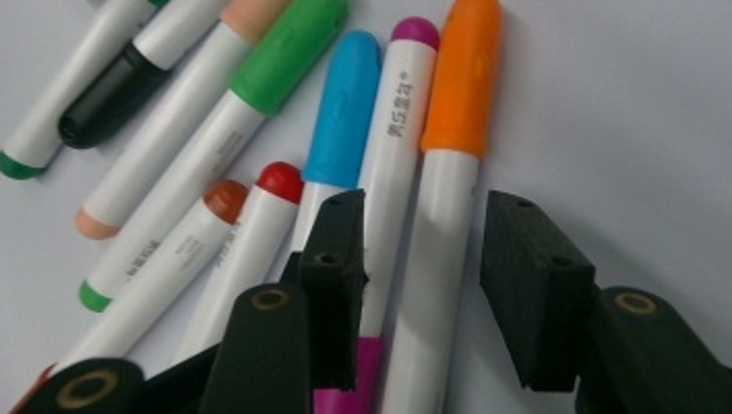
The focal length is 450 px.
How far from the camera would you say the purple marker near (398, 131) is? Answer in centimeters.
approx. 12 centimeters
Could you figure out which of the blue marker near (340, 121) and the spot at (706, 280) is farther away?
the blue marker near (340, 121)
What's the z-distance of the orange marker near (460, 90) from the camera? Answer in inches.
approx. 5 inches
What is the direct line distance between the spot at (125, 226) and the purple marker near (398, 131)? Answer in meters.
approx. 0.10 meters
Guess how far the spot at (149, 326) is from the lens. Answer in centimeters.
approx. 16 centimeters
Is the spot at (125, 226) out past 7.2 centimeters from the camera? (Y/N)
Y
